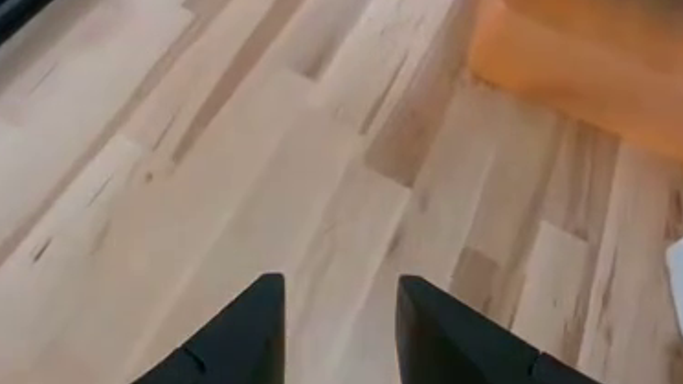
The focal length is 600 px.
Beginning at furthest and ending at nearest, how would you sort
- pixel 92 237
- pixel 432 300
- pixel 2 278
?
1. pixel 92 237
2. pixel 2 278
3. pixel 432 300

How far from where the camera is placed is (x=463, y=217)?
39.6 centimetres

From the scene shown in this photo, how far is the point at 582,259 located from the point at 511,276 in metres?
0.058

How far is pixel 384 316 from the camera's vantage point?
34.3 cm

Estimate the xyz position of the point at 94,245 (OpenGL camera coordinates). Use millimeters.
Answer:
(-134, -29, -313)

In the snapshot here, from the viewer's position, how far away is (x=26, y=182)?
320 mm

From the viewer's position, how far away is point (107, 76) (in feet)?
1.222

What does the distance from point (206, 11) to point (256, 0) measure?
41 mm

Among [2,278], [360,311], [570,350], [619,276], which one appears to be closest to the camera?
[2,278]

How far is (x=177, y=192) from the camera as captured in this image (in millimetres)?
345

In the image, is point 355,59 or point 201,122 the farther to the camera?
point 355,59

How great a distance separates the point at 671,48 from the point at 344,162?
14.08 inches

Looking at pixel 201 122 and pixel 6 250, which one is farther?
pixel 201 122

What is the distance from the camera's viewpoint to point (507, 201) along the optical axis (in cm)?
41.4

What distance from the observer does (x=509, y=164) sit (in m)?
0.432

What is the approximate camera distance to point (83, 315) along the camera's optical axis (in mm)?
293

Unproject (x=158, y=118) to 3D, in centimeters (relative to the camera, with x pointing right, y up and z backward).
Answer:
(-11.5, 4.6, -36.7)

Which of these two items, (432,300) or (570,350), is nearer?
(432,300)

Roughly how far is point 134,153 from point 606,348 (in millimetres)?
312

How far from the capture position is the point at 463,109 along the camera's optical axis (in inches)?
17.64

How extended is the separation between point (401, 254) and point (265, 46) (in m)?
0.177

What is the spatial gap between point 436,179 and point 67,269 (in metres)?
0.237

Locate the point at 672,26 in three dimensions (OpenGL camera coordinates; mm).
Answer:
(304, 152, -570)
